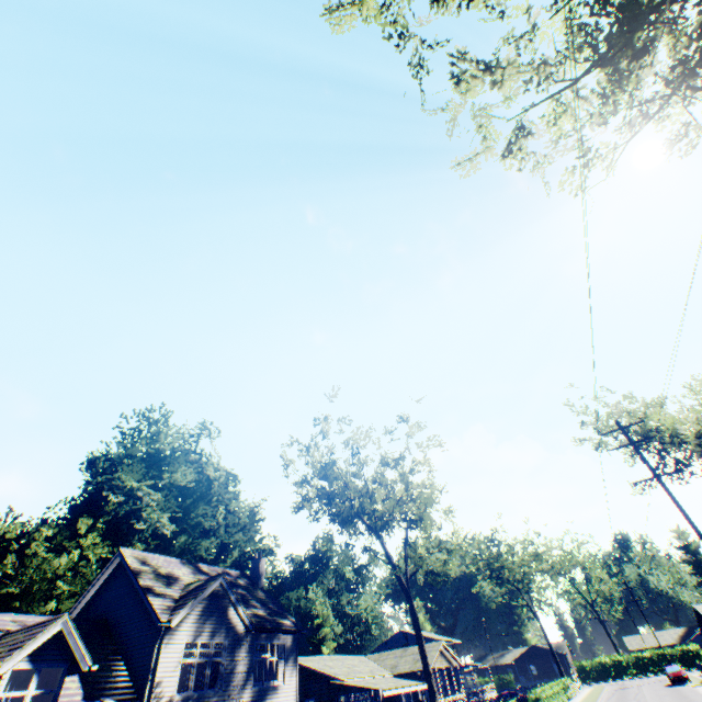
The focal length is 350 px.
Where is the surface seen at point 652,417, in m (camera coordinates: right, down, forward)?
(21.91, 4.83, 25.55)

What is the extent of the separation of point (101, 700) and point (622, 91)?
28.7m

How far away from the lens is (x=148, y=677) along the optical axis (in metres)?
15.3

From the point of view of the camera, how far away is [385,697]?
36344 millimetres

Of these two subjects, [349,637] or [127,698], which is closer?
[127,698]

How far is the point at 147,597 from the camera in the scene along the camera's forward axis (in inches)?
702

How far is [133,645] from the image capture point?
56.5 ft

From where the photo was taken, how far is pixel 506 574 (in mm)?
62125

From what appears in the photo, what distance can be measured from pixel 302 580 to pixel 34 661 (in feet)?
231

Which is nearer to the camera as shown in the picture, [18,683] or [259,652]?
[18,683]

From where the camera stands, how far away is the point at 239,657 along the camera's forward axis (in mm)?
19312

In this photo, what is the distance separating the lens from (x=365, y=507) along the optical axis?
28.9 m

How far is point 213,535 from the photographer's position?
55.2 meters

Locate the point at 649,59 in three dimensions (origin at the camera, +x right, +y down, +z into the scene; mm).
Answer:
(6490, -6323, 7621)

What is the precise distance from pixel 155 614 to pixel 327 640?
61.0m

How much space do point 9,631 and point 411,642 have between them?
200ft

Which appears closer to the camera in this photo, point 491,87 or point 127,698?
point 491,87

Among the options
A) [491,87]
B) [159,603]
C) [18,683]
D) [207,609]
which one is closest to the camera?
[491,87]

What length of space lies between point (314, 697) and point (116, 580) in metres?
22.9

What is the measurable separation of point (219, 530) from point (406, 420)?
135 ft

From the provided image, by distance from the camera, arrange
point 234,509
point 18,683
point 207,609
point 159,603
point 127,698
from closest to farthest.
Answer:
point 18,683
point 127,698
point 159,603
point 207,609
point 234,509

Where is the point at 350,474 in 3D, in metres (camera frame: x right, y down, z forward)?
(-0.05, 11.33, 32.22)

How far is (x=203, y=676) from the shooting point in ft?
57.6
